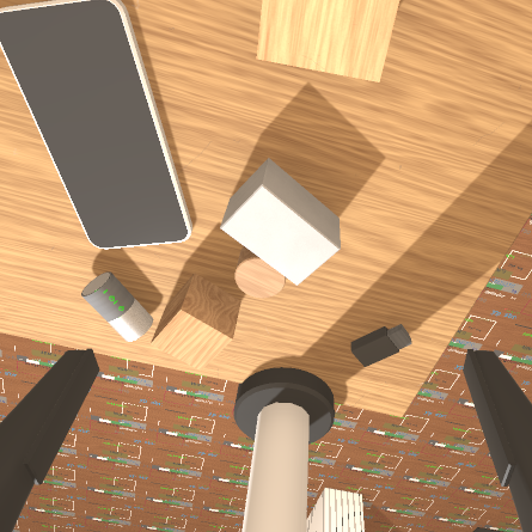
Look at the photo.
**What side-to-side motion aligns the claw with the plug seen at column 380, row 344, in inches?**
Right: 2.3 in

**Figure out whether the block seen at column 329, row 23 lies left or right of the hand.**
Right

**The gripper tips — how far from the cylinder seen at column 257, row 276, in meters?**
0.214 m

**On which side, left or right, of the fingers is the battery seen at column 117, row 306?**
Left

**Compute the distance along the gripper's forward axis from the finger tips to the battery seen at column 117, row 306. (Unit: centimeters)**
18.7 cm

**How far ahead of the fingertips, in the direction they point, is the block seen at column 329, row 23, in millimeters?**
148 mm

